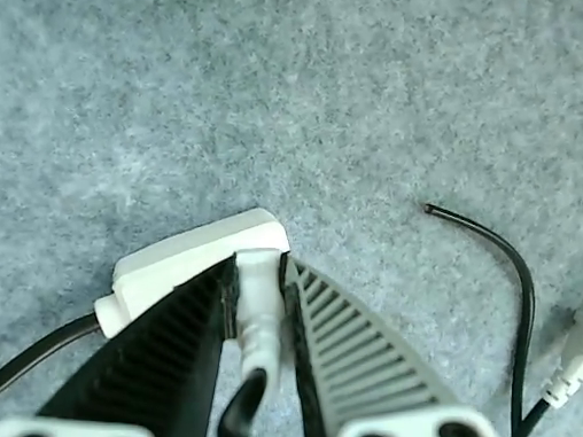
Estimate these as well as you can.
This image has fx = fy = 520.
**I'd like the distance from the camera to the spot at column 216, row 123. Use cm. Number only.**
14.5

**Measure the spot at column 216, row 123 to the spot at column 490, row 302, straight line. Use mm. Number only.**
125

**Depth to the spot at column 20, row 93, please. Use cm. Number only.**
12.6

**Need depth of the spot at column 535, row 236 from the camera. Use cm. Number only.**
19.5

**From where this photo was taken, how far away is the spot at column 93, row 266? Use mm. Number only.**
147

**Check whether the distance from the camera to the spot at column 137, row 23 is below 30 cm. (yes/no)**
Yes.

